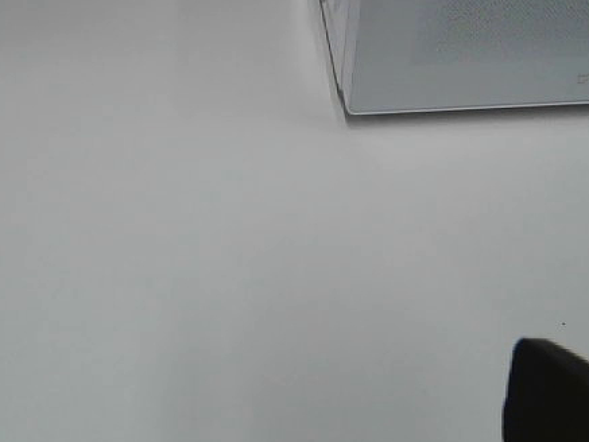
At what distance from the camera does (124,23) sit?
24.74 inches

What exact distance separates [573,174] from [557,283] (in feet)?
0.332

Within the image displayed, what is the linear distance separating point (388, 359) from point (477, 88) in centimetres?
23.1

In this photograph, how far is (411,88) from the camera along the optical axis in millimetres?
506

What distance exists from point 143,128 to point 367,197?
18.9 centimetres

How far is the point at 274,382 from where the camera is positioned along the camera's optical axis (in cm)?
39.0

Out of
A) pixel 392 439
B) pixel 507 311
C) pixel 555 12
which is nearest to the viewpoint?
pixel 392 439

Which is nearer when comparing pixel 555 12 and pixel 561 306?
pixel 561 306

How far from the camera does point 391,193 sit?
48.9cm

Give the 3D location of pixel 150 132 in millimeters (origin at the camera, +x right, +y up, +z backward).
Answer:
(-116, 71, -529)

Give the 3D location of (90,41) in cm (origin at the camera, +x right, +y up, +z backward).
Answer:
(-19.0, 16.8, -60.9)

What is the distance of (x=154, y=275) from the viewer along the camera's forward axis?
1.435 feet

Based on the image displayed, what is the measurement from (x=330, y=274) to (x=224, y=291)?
0.071 meters

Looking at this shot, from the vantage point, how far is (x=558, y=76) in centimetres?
51.6

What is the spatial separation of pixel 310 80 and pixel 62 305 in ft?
0.931

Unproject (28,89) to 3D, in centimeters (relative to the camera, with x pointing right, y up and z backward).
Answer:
(-23.1, 11.4, -56.4)

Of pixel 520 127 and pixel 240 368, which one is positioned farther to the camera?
pixel 520 127

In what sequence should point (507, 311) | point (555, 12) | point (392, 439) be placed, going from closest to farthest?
point (392, 439) → point (507, 311) → point (555, 12)

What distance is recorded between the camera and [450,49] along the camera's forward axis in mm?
483

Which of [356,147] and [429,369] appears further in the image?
[356,147]

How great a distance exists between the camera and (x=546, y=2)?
0.468 m

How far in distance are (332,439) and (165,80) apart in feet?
1.127

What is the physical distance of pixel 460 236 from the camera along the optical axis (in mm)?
463
